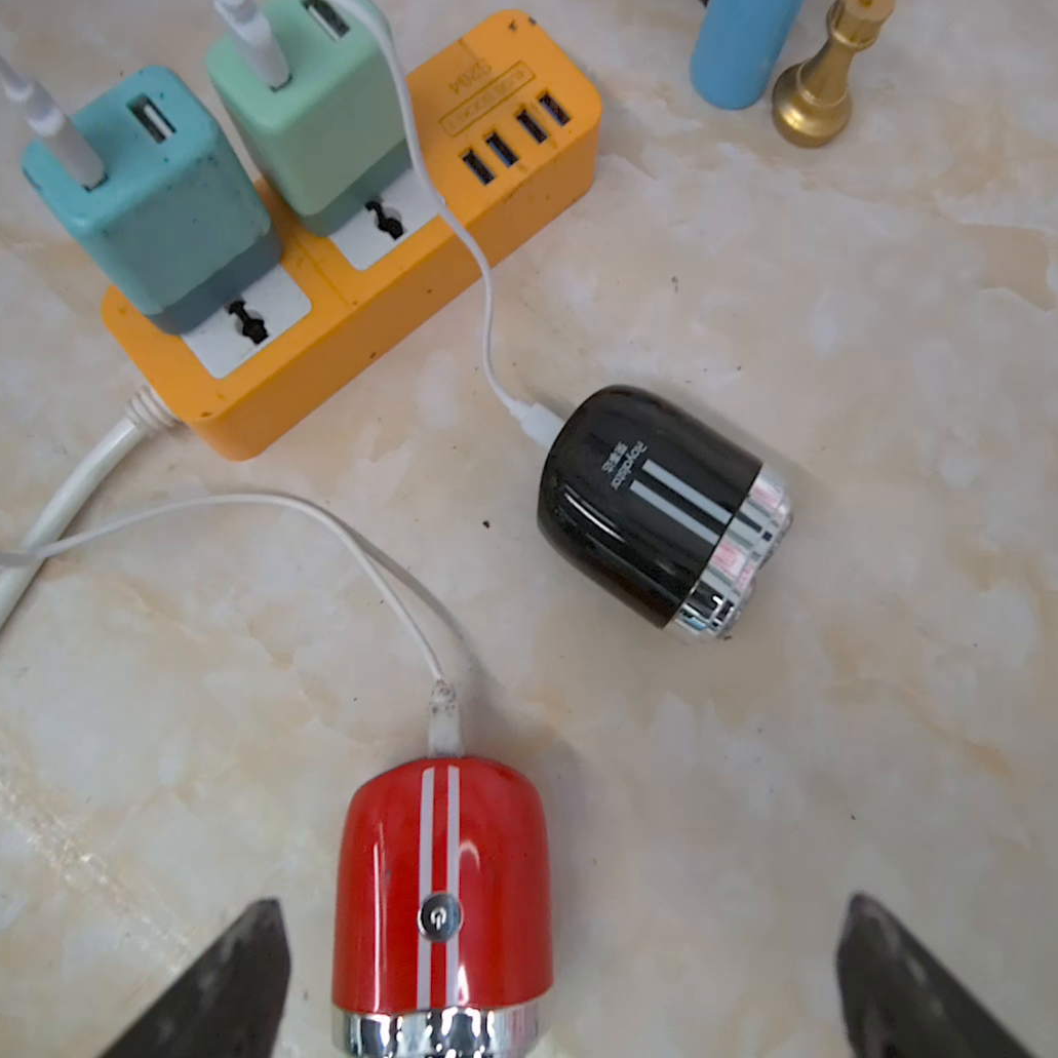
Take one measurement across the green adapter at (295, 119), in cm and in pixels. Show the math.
Real size ≈ 3.9 cm
Opposite edges: (250, 157), (379, 51)
Apparent size = √((379 − 250)² + (157 − 51)²) = 167 px
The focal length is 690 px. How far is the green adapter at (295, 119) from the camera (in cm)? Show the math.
Depth = focal length × real size / apparent size = 690 × 3.9 / 167 = 16.1 cm
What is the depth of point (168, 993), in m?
0.08
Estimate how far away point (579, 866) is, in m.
0.21
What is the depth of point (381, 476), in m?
0.23
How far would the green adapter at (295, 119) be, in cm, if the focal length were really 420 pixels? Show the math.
Depth = focal length × real size / apparent size = 420 × 3.9 / 167 = 9.8 cm
